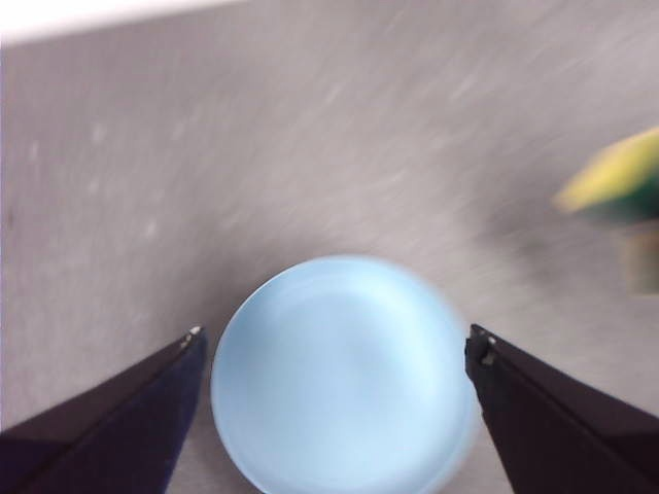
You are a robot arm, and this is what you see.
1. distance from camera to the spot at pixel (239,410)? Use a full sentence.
Looking through the camera, the spot at pixel (239,410) is about 35.6 centimetres away.
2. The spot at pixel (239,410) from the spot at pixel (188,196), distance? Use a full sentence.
As the crow flies, the spot at pixel (239,410) to the spot at pixel (188,196) is 22.7 centimetres.
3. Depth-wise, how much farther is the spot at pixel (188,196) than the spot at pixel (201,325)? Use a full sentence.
The depth of the spot at pixel (188,196) exceeds that of the spot at pixel (201,325) by 7.6 centimetres.
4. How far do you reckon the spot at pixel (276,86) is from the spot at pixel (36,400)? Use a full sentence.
The segment joining the spot at pixel (276,86) and the spot at pixel (36,400) has a length of 41.4 centimetres.
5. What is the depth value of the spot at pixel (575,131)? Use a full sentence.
From the viewpoint of this photo, the spot at pixel (575,131) is 56.0 centimetres away.
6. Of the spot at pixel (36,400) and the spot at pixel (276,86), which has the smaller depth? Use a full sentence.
Of the spot at pixel (36,400) and the spot at pixel (276,86), the one in front from the camera's view is the spot at pixel (36,400).
